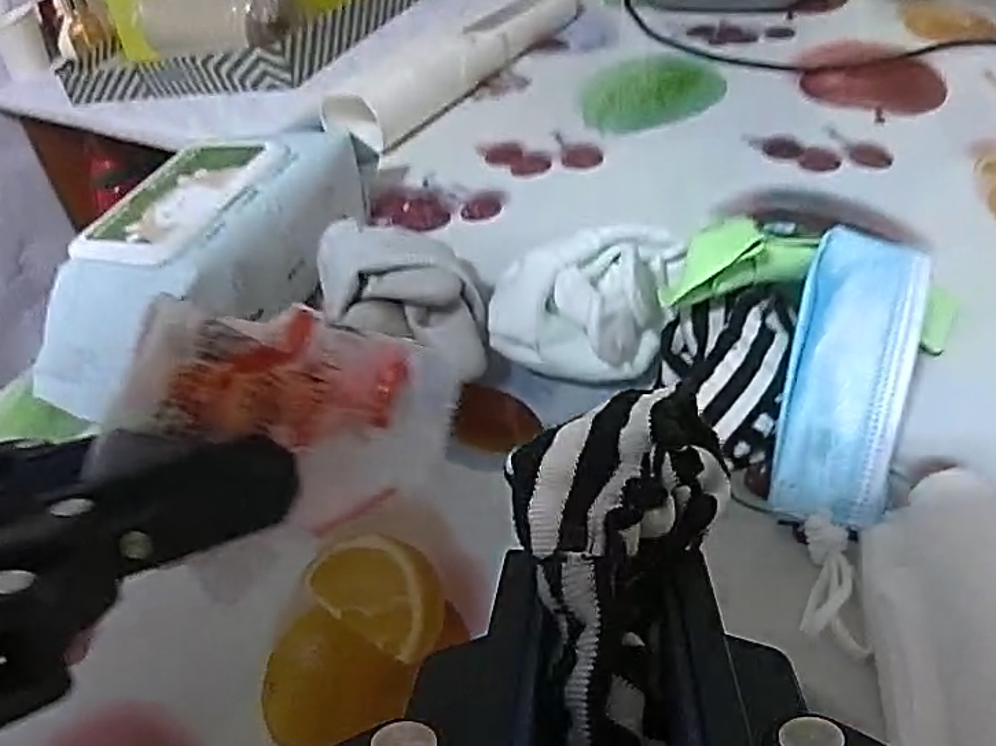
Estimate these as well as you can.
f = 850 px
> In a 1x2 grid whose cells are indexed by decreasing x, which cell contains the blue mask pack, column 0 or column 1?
column 0
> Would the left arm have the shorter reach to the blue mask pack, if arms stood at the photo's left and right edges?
no
